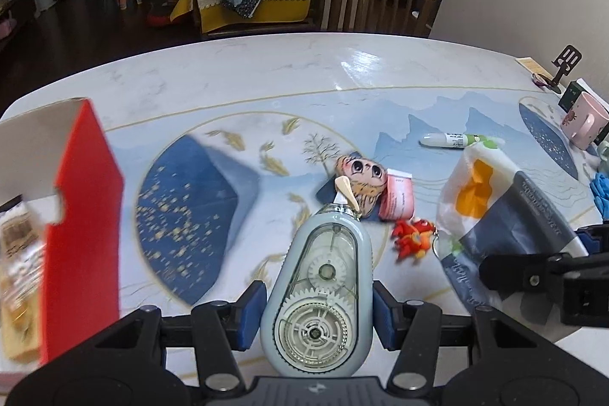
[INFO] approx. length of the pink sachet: 4.7 cm
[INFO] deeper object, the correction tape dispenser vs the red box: The red box
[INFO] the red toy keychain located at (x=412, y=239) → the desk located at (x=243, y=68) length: 33.0 cm
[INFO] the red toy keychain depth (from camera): 27.6 cm
